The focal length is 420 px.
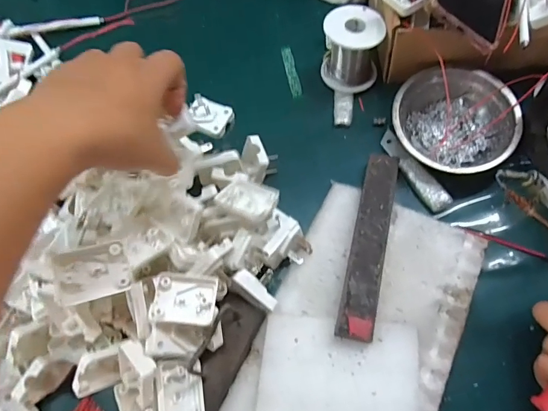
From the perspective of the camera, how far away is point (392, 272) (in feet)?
1.272

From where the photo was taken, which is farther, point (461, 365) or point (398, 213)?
point (398, 213)

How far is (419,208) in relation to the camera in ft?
1.386

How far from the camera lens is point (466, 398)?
344mm

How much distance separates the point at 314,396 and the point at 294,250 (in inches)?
5.11

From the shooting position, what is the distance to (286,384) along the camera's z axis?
1.144 ft

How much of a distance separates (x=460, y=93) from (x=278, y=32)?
237mm

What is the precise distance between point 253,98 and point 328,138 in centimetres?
10.5

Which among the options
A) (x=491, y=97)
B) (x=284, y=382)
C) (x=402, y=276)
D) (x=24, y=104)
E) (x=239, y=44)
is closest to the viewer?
(x=24, y=104)

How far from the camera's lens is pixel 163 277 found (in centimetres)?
34.4

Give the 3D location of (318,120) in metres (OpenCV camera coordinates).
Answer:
(0.052, -0.097, 0.476)

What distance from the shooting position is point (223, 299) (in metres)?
0.376

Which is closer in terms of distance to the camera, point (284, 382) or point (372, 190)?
point (284, 382)

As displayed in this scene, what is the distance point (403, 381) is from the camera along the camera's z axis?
33.5cm

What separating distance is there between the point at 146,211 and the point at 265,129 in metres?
0.180

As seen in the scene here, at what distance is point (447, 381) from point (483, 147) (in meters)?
0.239

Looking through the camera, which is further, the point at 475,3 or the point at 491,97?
the point at 475,3

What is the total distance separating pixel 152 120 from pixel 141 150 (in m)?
0.023

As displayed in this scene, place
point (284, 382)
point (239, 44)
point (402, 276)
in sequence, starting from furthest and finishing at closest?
1. point (239, 44)
2. point (402, 276)
3. point (284, 382)

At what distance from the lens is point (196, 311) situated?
0.340 meters

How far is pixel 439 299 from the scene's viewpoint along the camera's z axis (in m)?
0.375

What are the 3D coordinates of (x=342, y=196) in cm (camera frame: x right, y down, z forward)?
(7.1, -0.9, 42.4)

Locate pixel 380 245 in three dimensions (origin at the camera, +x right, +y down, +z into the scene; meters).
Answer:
(0.099, 0.037, 0.379)
